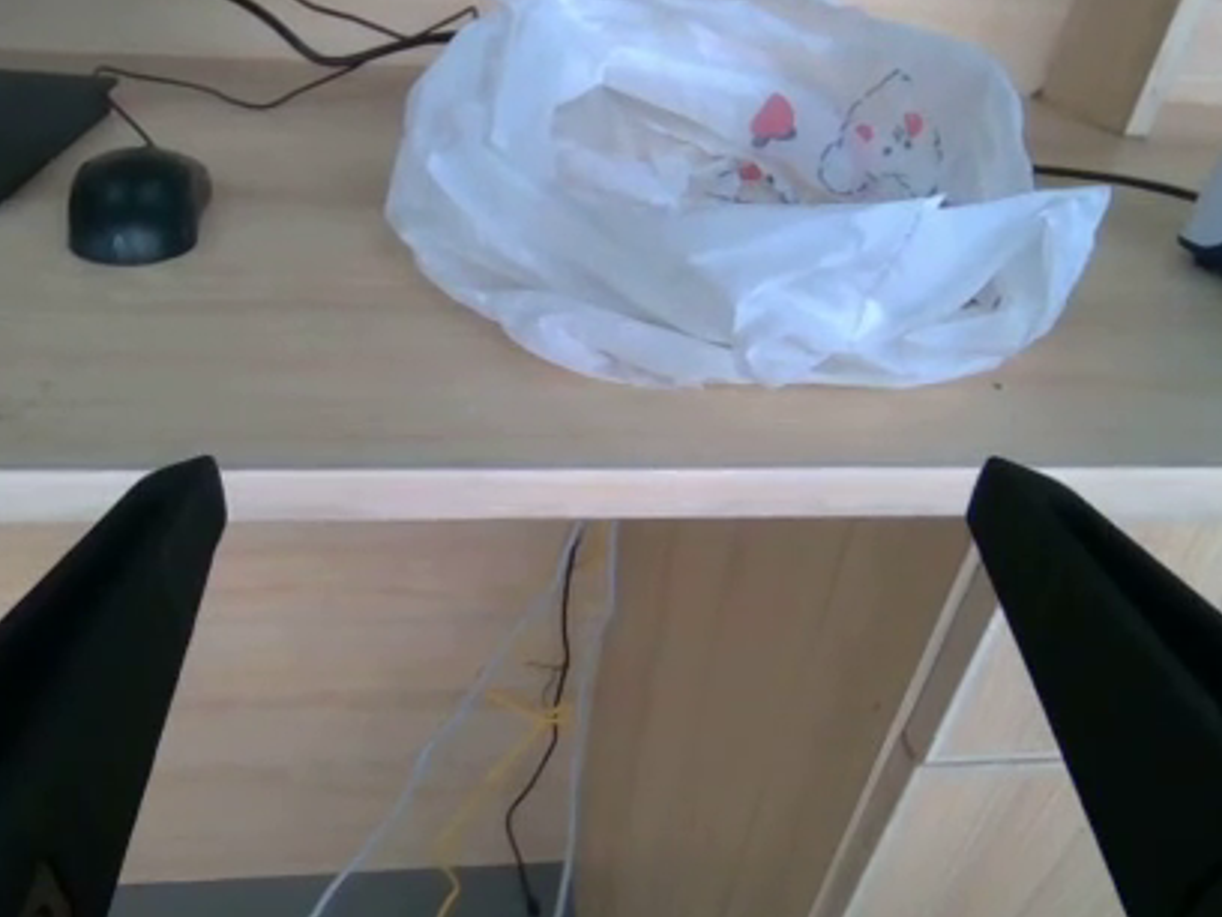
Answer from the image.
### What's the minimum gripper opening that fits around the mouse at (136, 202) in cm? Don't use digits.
five centimetres

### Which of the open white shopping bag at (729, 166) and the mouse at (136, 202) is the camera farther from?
the open white shopping bag

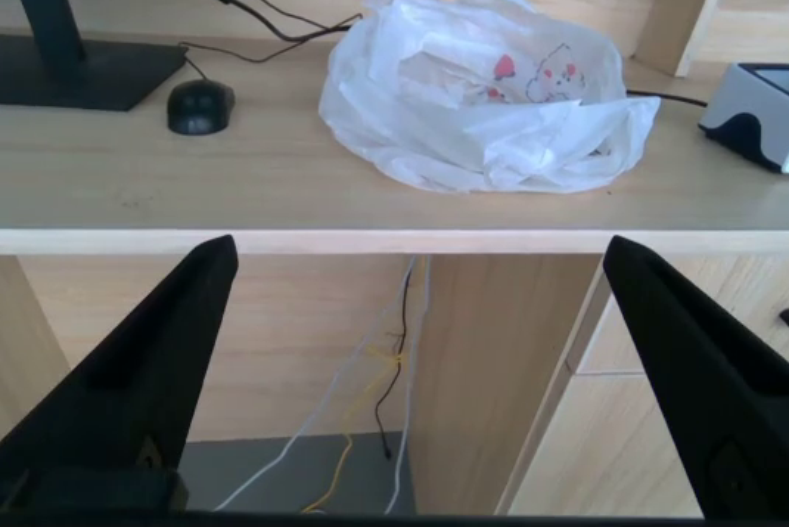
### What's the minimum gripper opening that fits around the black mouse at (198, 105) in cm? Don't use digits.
five centimetres

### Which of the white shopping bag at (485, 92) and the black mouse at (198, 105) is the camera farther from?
the white shopping bag

